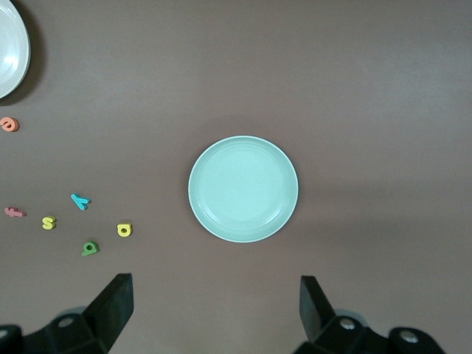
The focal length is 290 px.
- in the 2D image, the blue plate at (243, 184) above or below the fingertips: above
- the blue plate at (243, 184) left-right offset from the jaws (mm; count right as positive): 25
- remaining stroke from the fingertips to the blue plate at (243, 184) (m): 0.37
